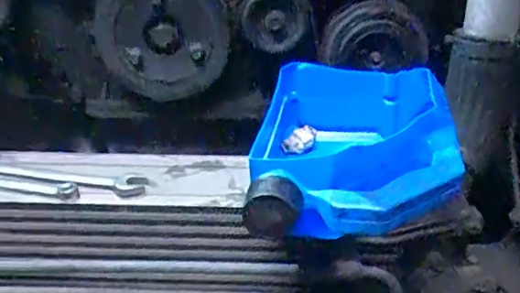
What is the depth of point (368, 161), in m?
0.439
